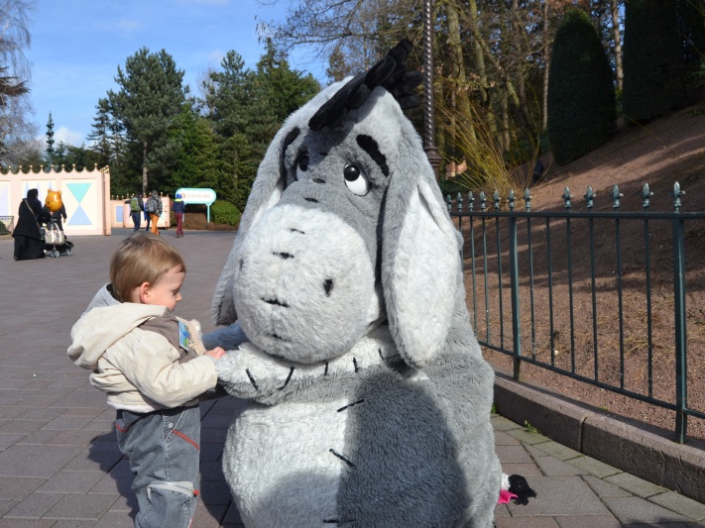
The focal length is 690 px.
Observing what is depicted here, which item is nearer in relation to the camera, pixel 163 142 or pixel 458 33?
pixel 458 33

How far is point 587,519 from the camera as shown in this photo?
3.14m

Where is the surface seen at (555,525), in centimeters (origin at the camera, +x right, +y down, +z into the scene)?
(91, 117, 309)

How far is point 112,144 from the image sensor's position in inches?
2388

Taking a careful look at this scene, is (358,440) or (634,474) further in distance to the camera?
(634,474)

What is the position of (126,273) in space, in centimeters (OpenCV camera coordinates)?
(-82, 4, 248)

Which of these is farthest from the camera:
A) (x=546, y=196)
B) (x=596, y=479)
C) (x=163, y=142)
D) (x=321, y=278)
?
(x=163, y=142)

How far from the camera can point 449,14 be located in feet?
53.1

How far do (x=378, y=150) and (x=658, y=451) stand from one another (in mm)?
2233

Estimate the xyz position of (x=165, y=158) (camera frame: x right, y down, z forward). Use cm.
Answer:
(-1437, -805, 5272)

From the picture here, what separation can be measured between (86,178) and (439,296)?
30.2m

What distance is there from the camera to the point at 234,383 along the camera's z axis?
230 cm

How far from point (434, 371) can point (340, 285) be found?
1.66 ft

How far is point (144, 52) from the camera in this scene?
55.2 metres

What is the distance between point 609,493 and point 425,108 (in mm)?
4354

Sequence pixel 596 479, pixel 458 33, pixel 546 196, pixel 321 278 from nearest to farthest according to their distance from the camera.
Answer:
pixel 321 278, pixel 596 479, pixel 546 196, pixel 458 33

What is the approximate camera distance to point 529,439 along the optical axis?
4.18 meters

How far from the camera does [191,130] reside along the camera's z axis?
51766 millimetres

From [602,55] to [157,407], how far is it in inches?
528

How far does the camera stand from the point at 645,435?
11.8ft

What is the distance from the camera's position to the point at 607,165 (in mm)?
11826

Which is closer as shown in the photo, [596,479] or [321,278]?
[321,278]

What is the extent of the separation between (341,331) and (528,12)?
16.6 m
